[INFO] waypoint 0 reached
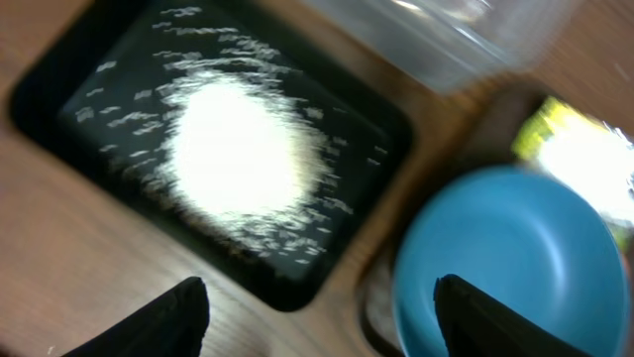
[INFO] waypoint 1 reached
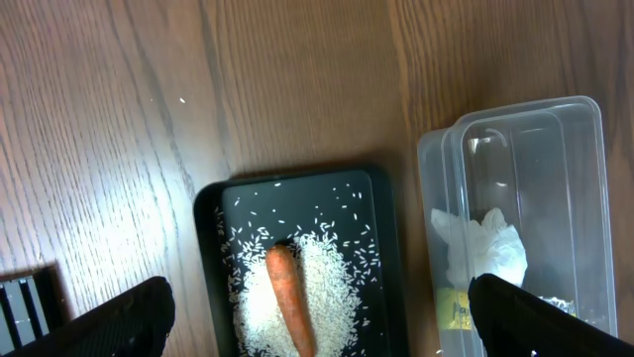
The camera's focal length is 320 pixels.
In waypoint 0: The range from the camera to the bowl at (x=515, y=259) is 0.304 metres.
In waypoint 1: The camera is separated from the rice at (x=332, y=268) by 0.350 metres.
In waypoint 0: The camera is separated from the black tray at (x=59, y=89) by 0.262 metres.
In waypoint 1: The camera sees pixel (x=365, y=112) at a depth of 0.341 metres.
